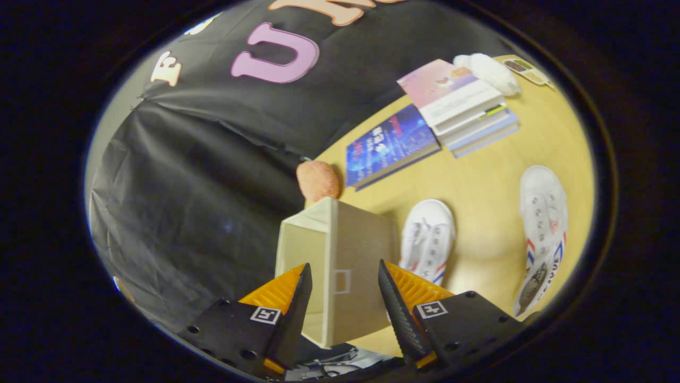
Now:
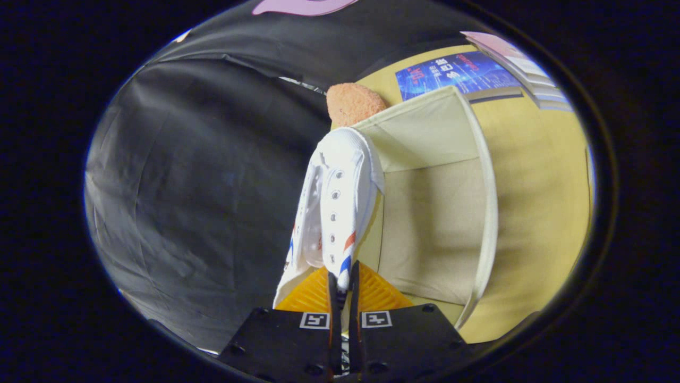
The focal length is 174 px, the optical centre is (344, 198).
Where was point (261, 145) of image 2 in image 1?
[254, 207]
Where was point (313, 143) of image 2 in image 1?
[296, 205]
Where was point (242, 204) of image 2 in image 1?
[240, 252]
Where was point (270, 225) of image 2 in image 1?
[263, 270]
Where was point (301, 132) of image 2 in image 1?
[286, 195]
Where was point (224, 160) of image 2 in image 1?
[226, 218]
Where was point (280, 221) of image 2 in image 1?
[270, 267]
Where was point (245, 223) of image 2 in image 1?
[243, 267]
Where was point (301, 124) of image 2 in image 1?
[285, 189]
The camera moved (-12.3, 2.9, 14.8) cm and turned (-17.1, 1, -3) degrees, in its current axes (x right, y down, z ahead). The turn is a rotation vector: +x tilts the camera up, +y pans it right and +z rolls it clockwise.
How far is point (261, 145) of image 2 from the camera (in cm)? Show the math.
In image 1: (254, 207)
Lens distortion: too large to triangulate
Depth by eye ≈ 53.4 cm
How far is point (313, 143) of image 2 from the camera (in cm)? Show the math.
In image 1: (296, 205)
Lens distortion: too large to triangulate
Depth by eye ≈ 66.6 cm
